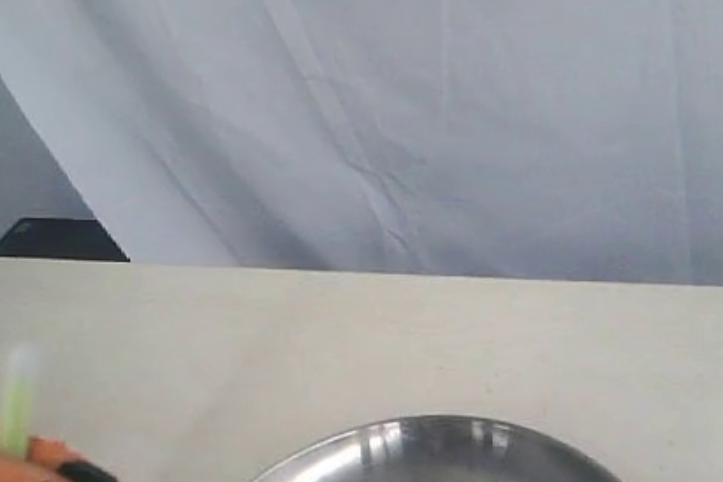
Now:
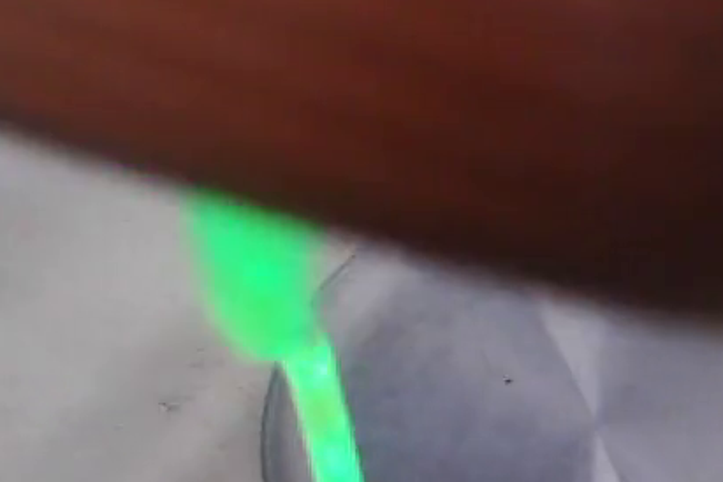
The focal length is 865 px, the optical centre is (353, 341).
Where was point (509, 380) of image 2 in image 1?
out of view
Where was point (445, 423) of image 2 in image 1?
out of view
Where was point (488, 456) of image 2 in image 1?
out of view
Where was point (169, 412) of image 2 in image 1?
out of view
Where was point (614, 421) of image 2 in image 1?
out of view
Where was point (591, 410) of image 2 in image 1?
out of view
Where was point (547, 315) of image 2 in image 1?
out of view
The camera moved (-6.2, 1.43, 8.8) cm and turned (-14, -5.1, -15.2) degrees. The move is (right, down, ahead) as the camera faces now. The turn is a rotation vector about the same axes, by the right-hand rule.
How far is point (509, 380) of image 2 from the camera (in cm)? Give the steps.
Same point in image 1: out of view, so can't triangulate
Estimated depth: about 37.0 cm
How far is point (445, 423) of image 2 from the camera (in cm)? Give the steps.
Same point in image 1: out of view, so can't triangulate
Estimated depth: about 36.1 cm
